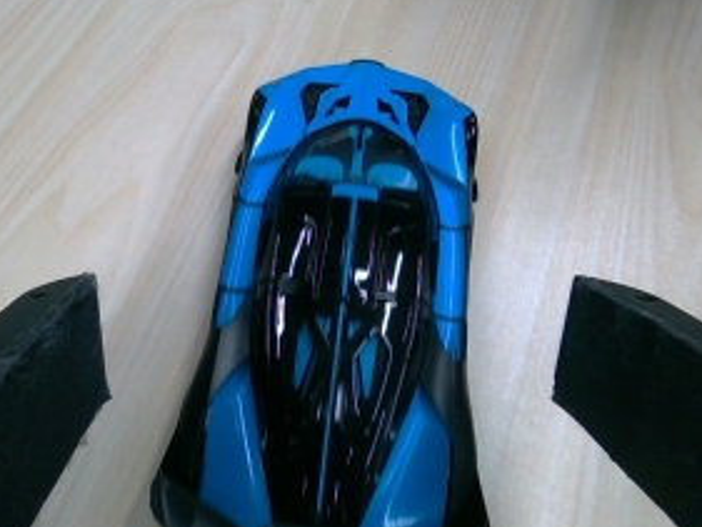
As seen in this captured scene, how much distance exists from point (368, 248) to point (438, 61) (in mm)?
100

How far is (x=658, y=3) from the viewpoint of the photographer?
21.8 centimetres

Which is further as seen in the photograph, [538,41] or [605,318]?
[538,41]

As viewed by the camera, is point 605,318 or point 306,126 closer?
point 605,318

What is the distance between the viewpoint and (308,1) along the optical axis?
0.21 metres

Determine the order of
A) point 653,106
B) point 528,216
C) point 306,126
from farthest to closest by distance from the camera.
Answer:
point 653,106 > point 528,216 > point 306,126

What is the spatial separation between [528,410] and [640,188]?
83 mm

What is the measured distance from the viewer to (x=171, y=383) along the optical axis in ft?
0.48

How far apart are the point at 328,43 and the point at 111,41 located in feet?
0.27

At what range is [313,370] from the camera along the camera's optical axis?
0.12 metres

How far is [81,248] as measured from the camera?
0.528ft

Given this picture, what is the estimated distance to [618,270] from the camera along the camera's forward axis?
0.563 ft

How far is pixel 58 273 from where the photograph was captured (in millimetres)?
157

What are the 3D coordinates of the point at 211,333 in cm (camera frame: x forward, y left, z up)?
(12.8, 3.4, -1.7)

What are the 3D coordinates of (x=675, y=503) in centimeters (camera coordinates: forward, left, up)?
(7.7, -4.2, -3.2)

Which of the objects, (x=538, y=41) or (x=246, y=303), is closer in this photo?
(x=246, y=303)

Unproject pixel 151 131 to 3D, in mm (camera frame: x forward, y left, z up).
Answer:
(180, 69, 46)

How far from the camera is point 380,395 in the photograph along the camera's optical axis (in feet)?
0.40

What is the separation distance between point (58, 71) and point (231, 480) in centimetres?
16.3

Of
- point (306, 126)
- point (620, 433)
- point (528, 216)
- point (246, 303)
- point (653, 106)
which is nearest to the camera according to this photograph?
point (620, 433)

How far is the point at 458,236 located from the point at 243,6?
131 millimetres

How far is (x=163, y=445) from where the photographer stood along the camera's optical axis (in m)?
0.14

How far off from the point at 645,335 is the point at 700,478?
0.75 inches
